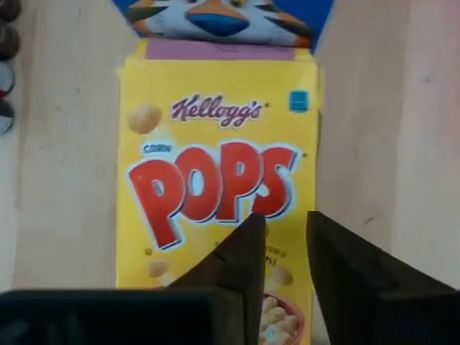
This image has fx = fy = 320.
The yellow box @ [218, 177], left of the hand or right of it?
Left.

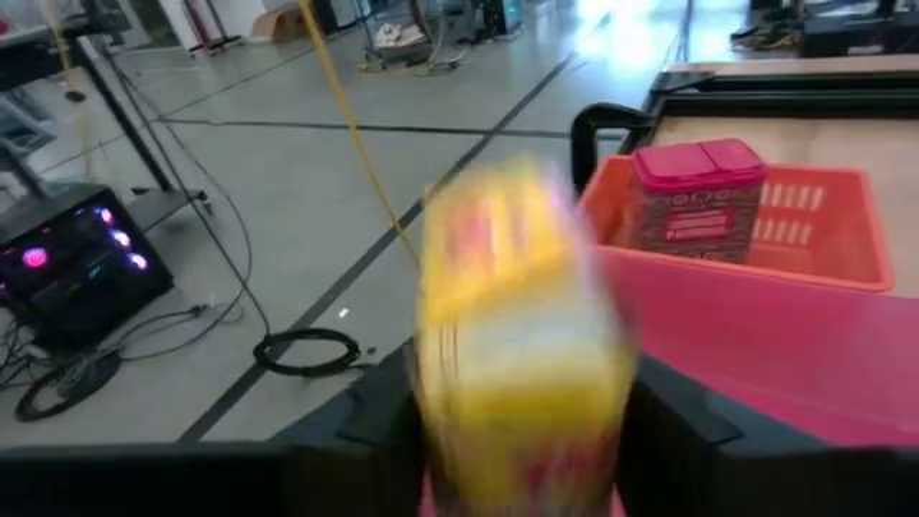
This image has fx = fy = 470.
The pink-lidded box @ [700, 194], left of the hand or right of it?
Right.

